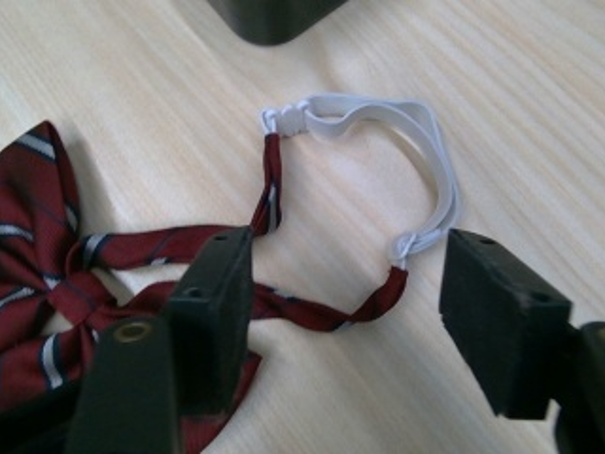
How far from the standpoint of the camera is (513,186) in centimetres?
15.7

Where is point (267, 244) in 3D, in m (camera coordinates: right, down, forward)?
(-0.013, 0.007, 0.154)

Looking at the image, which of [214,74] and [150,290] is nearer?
[150,290]

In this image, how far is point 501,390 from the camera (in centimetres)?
7.5

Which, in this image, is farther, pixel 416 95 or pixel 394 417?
pixel 416 95

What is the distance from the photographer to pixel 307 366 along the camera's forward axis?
146 millimetres

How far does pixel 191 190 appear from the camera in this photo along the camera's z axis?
0.16 m

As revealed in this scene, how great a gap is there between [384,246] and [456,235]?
60mm

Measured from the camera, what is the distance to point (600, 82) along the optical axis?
0.539ft

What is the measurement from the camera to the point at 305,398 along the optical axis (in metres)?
0.14

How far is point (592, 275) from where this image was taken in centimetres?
15.1

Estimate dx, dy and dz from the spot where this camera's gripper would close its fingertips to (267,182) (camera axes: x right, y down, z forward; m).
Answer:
(-0.023, -0.023, 0.041)

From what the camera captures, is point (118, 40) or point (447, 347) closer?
point (447, 347)

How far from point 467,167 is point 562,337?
0.10 meters

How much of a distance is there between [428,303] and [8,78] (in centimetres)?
18.9

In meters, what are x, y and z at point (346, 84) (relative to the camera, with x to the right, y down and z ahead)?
(0.018, -0.058, 0.166)

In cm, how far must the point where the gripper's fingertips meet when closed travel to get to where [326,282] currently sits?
4.2

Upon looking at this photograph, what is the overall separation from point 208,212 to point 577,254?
140 millimetres

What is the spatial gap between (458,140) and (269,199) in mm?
78

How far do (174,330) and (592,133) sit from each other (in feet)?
0.57

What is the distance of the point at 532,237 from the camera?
15.3 cm

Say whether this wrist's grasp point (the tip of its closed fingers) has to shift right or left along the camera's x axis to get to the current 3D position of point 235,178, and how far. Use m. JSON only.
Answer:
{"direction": "left", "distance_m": 0.036}

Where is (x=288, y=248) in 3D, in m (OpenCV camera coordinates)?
(-0.005, 0.008, 0.154)

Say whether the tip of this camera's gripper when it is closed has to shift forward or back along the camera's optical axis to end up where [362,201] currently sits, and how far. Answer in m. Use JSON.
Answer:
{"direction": "forward", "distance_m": 0.044}

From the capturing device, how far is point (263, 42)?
0.17m
